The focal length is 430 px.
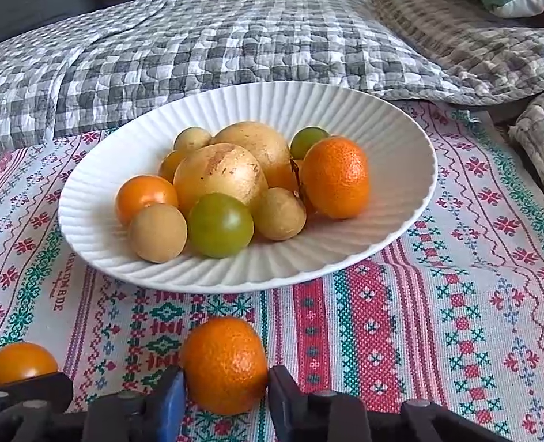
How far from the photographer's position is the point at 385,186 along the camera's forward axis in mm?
218

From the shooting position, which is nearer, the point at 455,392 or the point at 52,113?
the point at 455,392

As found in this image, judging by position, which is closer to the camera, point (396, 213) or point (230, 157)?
point (396, 213)

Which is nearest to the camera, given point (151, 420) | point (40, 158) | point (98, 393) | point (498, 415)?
point (151, 420)

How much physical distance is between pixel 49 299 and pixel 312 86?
230 millimetres

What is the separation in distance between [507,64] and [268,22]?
0.241 meters

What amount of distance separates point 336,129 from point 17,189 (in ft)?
0.830

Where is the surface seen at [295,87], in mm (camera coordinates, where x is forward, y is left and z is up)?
(312, -19, 101)

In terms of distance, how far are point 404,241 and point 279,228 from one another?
0.243 ft

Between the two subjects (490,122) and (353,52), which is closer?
(490,122)

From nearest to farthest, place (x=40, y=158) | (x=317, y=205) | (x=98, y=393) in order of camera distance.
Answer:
(x=98, y=393), (x=317, y=205), (x=40, y=158)

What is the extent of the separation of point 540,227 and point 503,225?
2.4 cm

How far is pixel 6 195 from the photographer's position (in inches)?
12.01

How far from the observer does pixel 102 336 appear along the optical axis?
19.4cm

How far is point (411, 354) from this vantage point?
17.2cm

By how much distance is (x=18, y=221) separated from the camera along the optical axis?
0.917ft

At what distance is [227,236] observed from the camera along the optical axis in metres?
0.189

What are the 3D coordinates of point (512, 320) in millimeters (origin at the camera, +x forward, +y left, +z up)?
(171, -111, -41)

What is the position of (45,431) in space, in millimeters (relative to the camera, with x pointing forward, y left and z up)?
(72, 46, -43)

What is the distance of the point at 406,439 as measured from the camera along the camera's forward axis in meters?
0.080

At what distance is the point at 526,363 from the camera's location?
0.512 ft

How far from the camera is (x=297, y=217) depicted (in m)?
0.203

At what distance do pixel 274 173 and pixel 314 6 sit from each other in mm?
413
